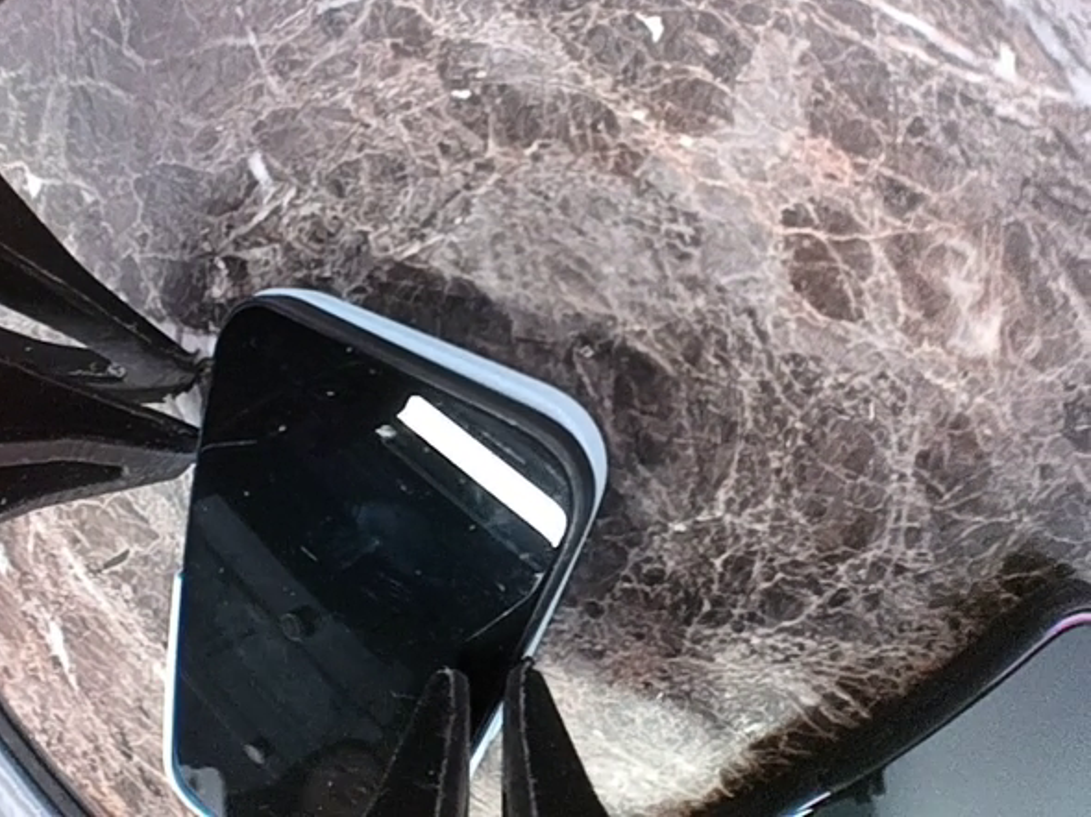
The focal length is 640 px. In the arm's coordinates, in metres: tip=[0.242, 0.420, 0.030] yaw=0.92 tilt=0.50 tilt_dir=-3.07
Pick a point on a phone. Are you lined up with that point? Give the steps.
Phone: pixel (398, 488)
Going straight down, the gripper lands at: (520, 643)
Offset right in the image ≈ -0.013 m
Offset up in the image ≈ 0.034 m
Image right, in the arm's axes = (cos(yaw), sin(yaw)) = (cos(0.92), sin(0.92)) = (0.606, 0.796)
Image up, in the arm's axes = (-sin(yaw), cos(yaw)) = (-0.796, 0.606)
Move = offset right × image right + offset up × image up = -0.013 × (0.606, 0.796) + 0.034 × (-0.796, 0.606) = (-0.035, 0.010) m
Target = tip + move = (0.242, 0.420) + (-0.035, 0.010) = (0.207, 0.430) m
Distance to move = √((-0.035)² + 0.010²) = 0.036 m
Lined up (within 0.02 m)? 0.036 ≥ 0.02, so no
